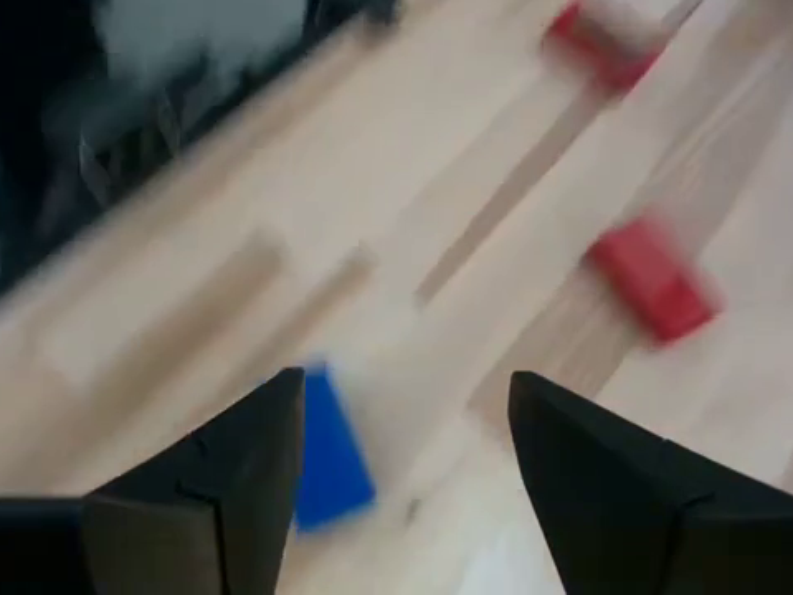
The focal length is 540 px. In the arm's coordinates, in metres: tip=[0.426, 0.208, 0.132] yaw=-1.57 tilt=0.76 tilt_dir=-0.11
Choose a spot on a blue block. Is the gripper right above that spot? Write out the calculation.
Blue block: pixel (326, 450)
Where the gripper would land: (354, 458)
Gap right in the picture: about -0.012 m
Gap up in the picture: about 0.004 m
Picture right, in the arm's axes = (cos(yaw), sin(yaw)) = (cos(-1.57), sin(-1.57)) = (0.001, -1.000)
Picture up, in the arm's axes = (-sin(yaw), cos(yaw)) = (1.000, 0.001)
Move = gap right * picture right + gap up * picture up = -0.012 * (0.001, -1.000) + 0.004 * (1.000, 0.001) = (0.004, 0.012) m
New position = tip + move = (0.426, 0.208) + (0.004, 0.012) = (0.430, 0.220) m
Length of the move = sqrt(0.004^2 + 0.012^2) = 0.013 m
Lined up (within 0.02 m)? 0.013 < 0.02, so yes
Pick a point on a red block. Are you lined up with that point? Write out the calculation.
Red block: pixel (651, 281)
Where the gripper would land: (354, 458)
Gap right in the picture: about 0.152 m
Gap up in the picture: about 0.088 m
Picture right, in the arm's axes = (cos(yaw), sin(yaw)) = (cos(-1.57), sin(-1.57)) = (0.001, -1.000)
Picture up, in the arm's axes = (-sin(yaw), cos(yaw)) = (1.000, 0.001)
Move = gap right * picture right + gap up * picture up = 0.152 * (0.001, -1.000) + 0.088 * (1.000, 0.001) = (0.088, -0.152) m
New position = tip + move = (0.426, 0.208) + (0.088, -0.152) = (0.514, 0.056) m
Length of the move = sqrt(0.088^2 + (-0.152)^2) = 0.176 m
Lined up (within 0.02 m)? 0.176 >= 0.02, so no
